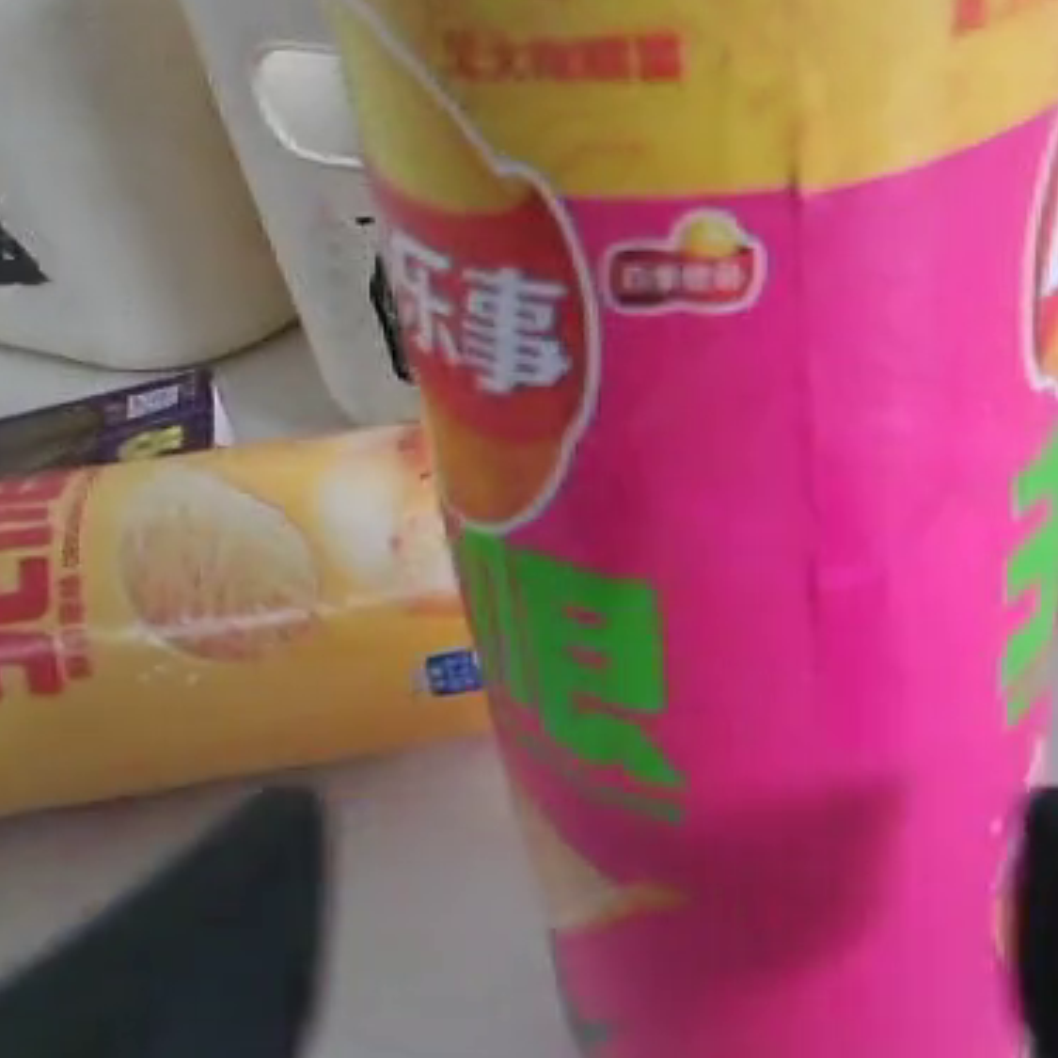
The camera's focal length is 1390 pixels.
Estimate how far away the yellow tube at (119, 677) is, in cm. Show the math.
Actual size ≈ 6.6 cm
Endpoints: (85, 469), (139, 794)
Size in the image = √((139 − 85)² + (794 − 469)²) = 329 px
Depth = focal length × actual size / size in the image = 1390 × 6.6 / 329 = 27.9 cm
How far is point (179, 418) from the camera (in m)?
0.37
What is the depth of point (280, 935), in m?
0.10
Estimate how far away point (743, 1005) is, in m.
0.15
